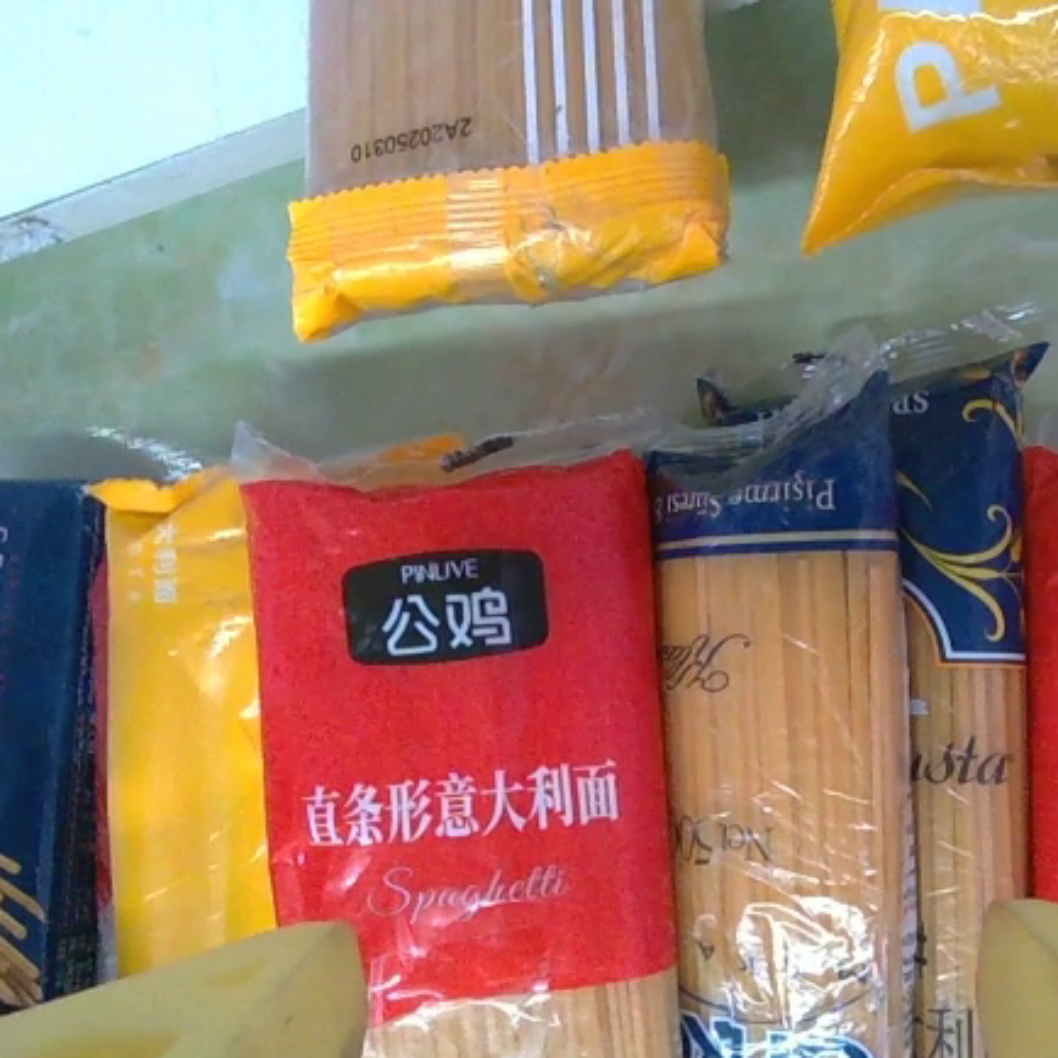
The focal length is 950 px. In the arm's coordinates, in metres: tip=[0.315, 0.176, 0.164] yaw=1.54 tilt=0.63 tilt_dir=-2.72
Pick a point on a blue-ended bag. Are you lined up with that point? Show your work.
Blue-ended bag: pixel (778, 732)
Where the gripper would land if lowered straight down: (817, 832)
Offset right in the picture ≈ -0.007 m
Offset up in the picture ≈ 0.019 m
Picture right, in the arm's axes = (cos(yaw), sin(yaw)) = (cos(1.54), sin(1.54)) = (0.031, 1.000)
Picture up, in the arm's axes = (-sin(yaw), cos(yaw)) = (-1.000, 0.031)
Move = offset right × picture right + offset up × picture up = -0.007 × (0.031, 1.000) + 0.019 × (-1.000, 0.031) = (-0.019, -0.006) m
Goal = tip + move = (0.315, 0.176) + (-0.019, -0.006) = (0.296, 0.170) m
Distance to move = √((-0.019)² + (-0.006)²) = 0.01992 m
Lined up (within 0.02 m)? 0.01992 < 0.02, so yes
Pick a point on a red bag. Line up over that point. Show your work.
Red bag: pixel (461, 732)
Where the gripper would land if lowered straight down: (817, 832)
Offset right in the picture ≈ -0.066 m
Offset up in the picture ≈ 0.020 m
Picture right, in the arm's axes = (cos(yaw), sin(yaw)) = (cos(1.54), sin(1.54)) = (0.031, 1.000)
Picture up, in the arm's axes = (-sin(yaw), cos(yaw)) = (-1.000, 0.031)
Move = offset right × picture right + offset up × picture up = -0.066 × (0.031, 1.000) + 0.020 × (-1.000, 0.031) = (-0.022, -0.065) m
Goal = tip + move = (0.315, 0.176) + (-0.022, -0.065) = (0.293, 0.111) m
Distance to move = √((-0.022)² + (-0.065)²) = 0.069 m
Lined up before moving (within 0.02 m)? 0.069 ≥ 0.02, so no
